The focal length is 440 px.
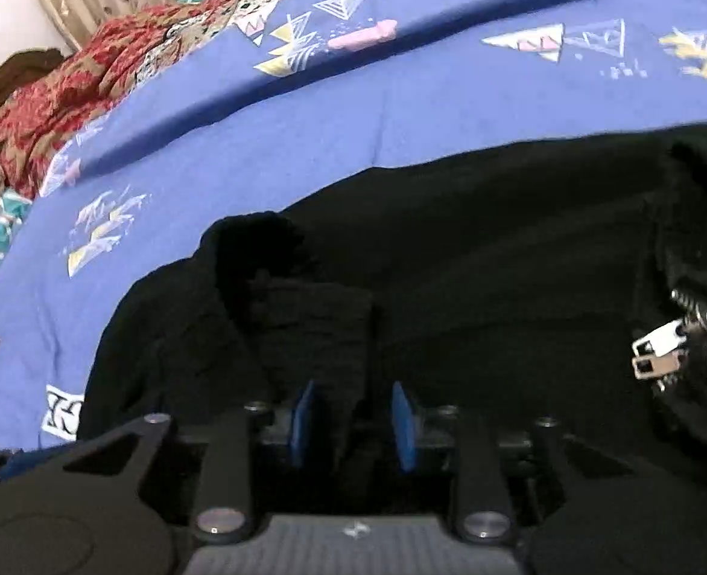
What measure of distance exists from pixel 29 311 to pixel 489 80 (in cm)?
50.8

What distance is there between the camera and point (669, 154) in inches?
5.65

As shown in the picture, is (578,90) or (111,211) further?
(111,211)

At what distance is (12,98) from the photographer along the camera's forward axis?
0.953 m

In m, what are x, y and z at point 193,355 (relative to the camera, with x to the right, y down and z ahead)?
(-0.059, 0.025, 0.158)

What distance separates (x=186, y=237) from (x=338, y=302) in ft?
0.739

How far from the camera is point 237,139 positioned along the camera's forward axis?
0.467 m

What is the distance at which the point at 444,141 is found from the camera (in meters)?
0.277

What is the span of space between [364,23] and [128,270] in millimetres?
386

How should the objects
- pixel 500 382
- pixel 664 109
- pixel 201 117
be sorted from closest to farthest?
1. pixel 500 382
2. pixel 664 109
3. pixel 201 117

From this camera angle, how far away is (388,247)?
0.602 feet

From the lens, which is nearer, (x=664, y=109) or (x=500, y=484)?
(x=500, y=484)

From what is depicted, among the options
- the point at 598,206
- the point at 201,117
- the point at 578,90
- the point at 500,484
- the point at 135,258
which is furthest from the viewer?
the point at 201,117

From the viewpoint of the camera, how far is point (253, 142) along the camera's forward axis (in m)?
0.433

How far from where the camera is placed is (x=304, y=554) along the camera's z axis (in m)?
0.052

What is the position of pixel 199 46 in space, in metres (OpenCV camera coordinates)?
(-0.255, -0.397, 0.634)

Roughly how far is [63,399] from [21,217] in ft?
2.382

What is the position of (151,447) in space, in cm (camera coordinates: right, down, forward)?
(-3.7, 3.0, 7.3)

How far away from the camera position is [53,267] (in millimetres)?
444

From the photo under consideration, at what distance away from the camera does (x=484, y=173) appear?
0.604 ft

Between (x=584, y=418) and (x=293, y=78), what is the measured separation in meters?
0.513

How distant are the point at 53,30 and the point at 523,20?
1635 mm

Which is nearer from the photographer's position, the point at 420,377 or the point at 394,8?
the point at 420,377
